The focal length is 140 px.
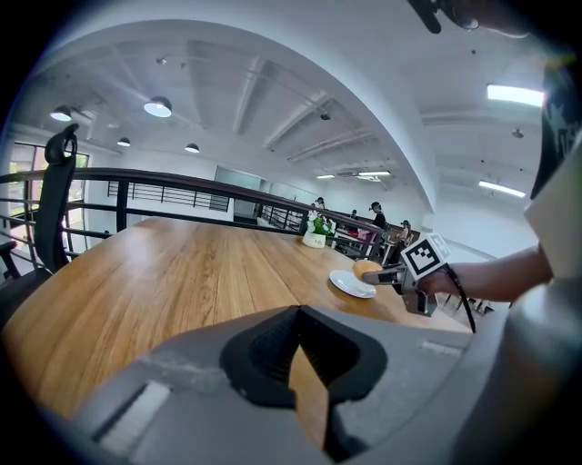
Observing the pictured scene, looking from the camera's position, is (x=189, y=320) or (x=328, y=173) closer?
(x=189, y=320)

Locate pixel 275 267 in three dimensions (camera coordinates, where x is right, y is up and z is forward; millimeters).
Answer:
(-51, -102, 402)

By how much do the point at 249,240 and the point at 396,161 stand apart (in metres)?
2.378

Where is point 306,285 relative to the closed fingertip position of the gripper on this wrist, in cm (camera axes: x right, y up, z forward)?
(2.8, -8.2, 23.3)

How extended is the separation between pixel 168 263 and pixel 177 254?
0.053 m

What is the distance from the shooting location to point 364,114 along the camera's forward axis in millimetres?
1078

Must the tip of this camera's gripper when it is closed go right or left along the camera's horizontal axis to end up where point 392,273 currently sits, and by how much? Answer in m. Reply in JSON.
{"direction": "right", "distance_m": 0.218}

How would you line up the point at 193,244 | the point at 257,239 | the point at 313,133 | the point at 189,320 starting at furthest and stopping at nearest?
the point at 313,133 → the point at 257,239 → the point at 193,244 → the point at 189,320

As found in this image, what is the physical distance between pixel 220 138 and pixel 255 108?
2.056 m

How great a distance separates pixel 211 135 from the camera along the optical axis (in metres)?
4.012

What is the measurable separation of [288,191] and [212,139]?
3.601 metres

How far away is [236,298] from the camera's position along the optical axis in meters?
0.233

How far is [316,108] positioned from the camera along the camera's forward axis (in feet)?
7.826

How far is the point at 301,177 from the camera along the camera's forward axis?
5.452m

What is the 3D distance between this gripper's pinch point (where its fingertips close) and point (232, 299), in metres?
0.181

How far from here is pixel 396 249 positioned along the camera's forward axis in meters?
3.626

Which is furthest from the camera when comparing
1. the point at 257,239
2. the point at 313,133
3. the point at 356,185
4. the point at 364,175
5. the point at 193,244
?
the point at 356,185

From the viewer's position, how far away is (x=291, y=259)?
497mm

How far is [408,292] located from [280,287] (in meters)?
0.287

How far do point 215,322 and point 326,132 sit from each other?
440.9 cm

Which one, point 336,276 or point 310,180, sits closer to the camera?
point 336,276

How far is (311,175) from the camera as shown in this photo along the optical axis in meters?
5.456

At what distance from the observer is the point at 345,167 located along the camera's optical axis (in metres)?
4.468

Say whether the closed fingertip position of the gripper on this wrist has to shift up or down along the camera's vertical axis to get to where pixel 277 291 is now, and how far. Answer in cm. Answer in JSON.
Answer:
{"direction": "down", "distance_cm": 7.5}

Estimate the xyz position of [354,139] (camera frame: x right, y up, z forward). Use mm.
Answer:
(1550, 2398, 2906)

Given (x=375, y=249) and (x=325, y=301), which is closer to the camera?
(x=325, y=301)

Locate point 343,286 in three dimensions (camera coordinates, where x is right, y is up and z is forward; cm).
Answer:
(14.4, -15.2, 36.5)
